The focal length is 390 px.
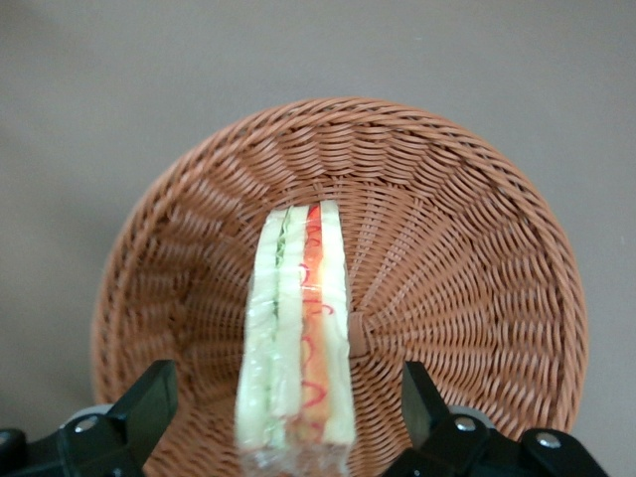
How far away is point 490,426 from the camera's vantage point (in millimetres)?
105

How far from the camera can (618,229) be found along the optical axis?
286mm

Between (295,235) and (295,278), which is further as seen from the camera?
(295,235)

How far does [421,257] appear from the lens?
267 mm

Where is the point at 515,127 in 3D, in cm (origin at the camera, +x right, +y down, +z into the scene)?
(14.1, -8.4, 27.8)

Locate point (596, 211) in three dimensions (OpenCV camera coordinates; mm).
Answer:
(205, -24, 285)

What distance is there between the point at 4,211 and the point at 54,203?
0.109ft

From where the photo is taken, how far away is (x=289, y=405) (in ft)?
0.501

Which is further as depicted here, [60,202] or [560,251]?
[60,202]

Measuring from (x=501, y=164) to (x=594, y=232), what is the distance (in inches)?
4.82

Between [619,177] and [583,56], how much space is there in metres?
0.092

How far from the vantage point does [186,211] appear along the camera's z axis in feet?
0.752

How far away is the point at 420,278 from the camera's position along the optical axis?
0.875 feet

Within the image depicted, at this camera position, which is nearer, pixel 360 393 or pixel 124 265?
pixel 124 265

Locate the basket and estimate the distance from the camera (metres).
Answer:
[478, 249], 0.267 metres

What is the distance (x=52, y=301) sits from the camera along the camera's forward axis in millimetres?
268

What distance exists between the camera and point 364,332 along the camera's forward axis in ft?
0.874

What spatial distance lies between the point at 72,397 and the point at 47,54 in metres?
0.237

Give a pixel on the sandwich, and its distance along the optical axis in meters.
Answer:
(298,329), 0.179 meters
